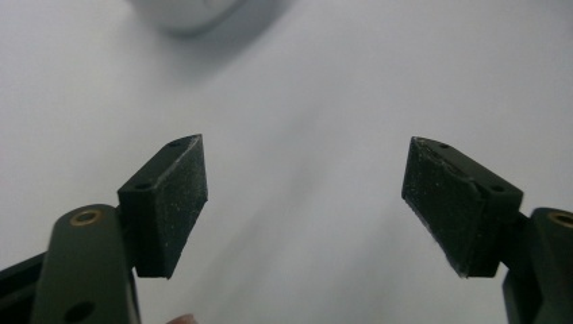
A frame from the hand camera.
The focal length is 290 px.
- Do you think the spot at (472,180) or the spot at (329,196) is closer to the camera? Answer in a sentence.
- Comparing how far the spot at (472,180) and the spot at (329,196) are from the camera, the nearer is the spot at (472,180).
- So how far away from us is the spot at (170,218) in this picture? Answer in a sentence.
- Seen from the camera, the spot at (170,218) lies at a depth of 82 millimetres.
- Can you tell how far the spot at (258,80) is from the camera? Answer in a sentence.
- The spot at (258,80) is at a depth of 206 millimetres.
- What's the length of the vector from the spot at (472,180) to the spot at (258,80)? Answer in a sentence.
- In the real scene, the spot at (472,180) and the spot at (258,80) are separated by 159 millimetres, point to point.
